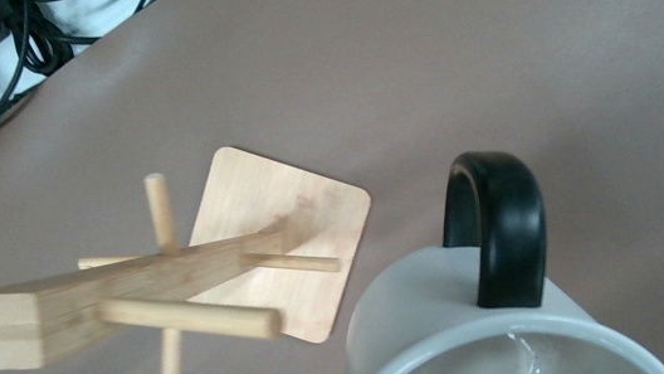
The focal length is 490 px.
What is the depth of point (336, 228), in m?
0.477
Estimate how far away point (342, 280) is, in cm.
48.0
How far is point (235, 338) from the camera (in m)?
0.502
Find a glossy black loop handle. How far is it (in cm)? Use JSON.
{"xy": [494, 210], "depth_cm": 11.7}
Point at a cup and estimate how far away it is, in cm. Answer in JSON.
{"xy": [475, 358], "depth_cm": 20.2}
